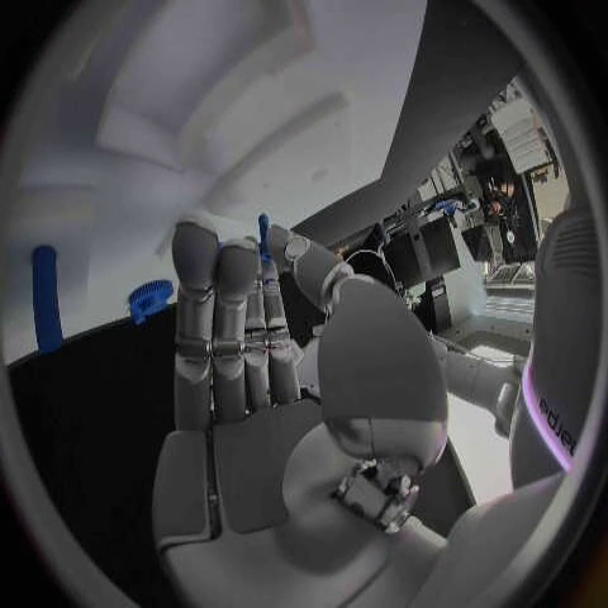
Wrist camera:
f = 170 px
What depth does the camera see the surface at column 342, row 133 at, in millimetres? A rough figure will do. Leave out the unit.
98

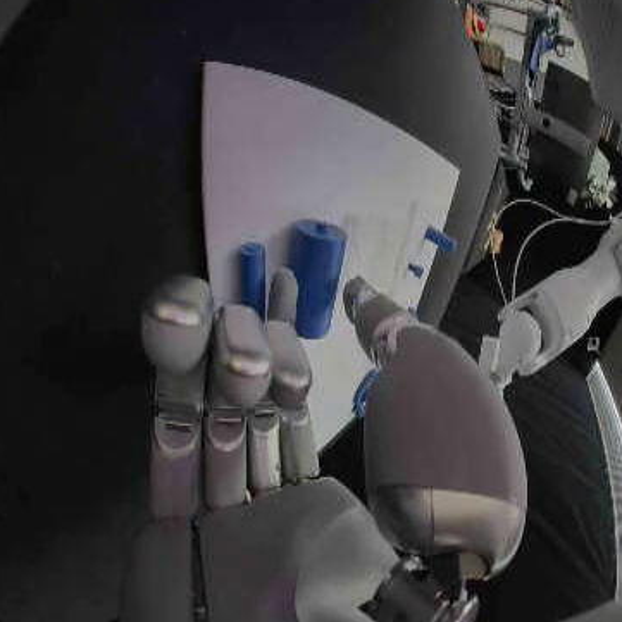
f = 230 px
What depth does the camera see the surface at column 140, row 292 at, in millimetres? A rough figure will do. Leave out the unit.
98

